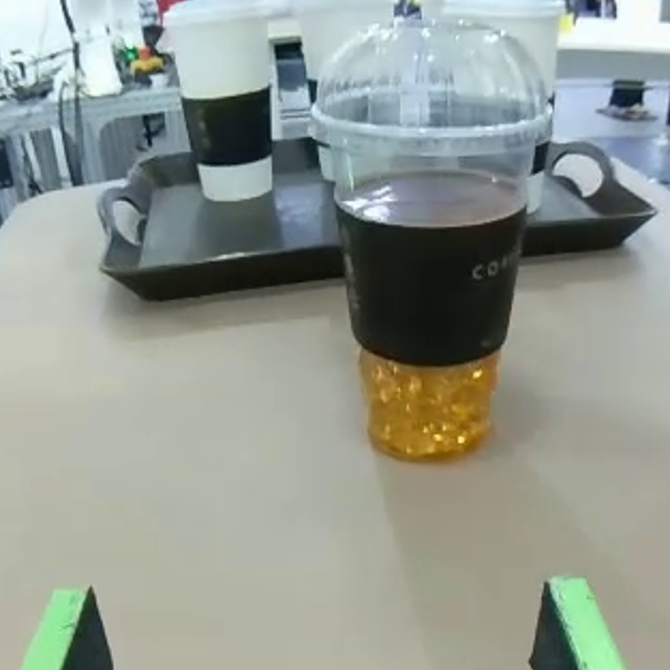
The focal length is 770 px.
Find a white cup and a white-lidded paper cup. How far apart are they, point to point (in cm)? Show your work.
White cup: pixel (527, 13), depth ~ 48.1 cm
White-lidded paper cup: pixel (217, 35), depth ~ 56.4 cm
Gap across the image ~ 22.6 cm
Depth gap = 56.4 - 48.1 = 8.3 cm
Distance = sqrt(gap across the image**2 + depth gap**2) = sqrt(22.6**2 + 8.3**2) = 24.1 cm
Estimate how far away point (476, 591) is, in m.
0.268
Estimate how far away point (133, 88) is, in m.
2.100
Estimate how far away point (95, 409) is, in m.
0.388
